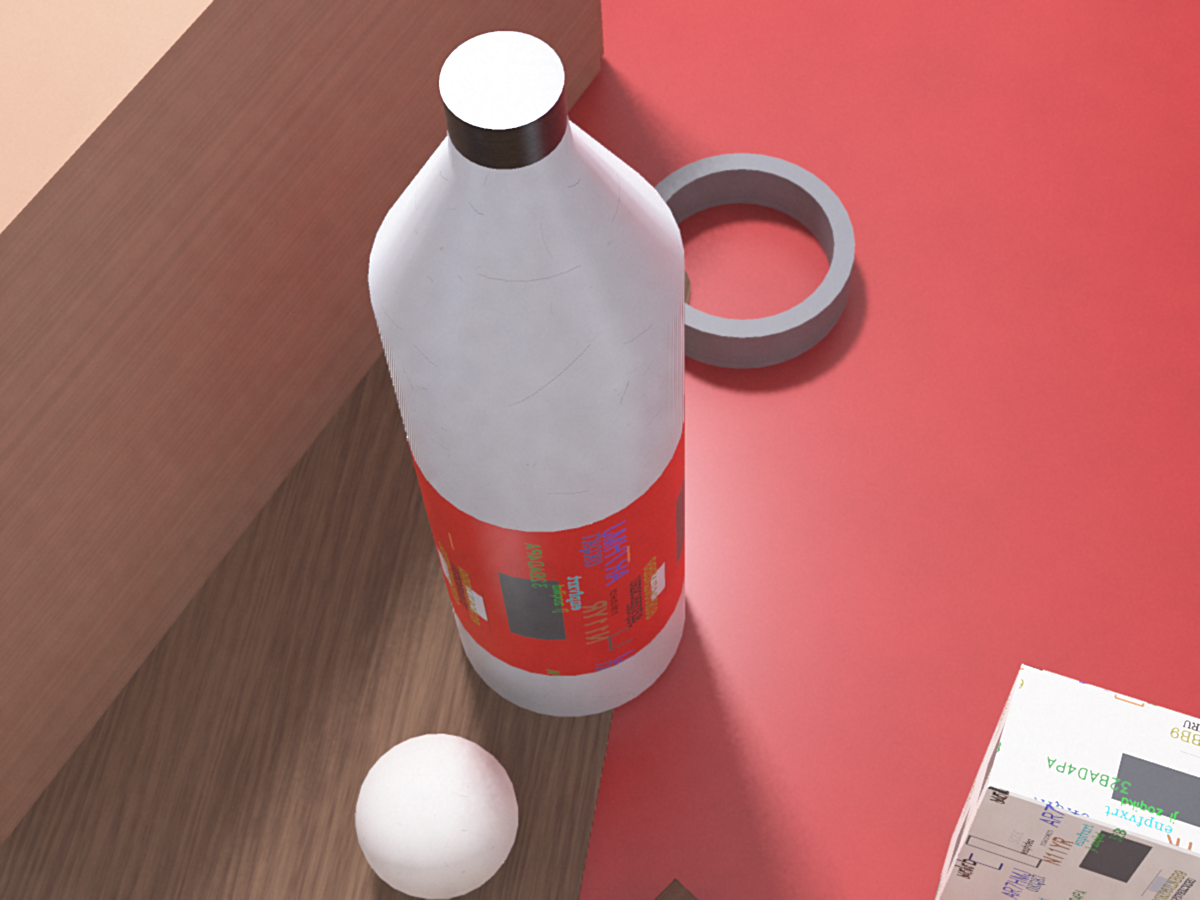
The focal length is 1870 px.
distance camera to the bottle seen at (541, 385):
50 centimeters
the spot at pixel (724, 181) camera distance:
80 centimeters
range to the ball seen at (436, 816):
63 centimeters
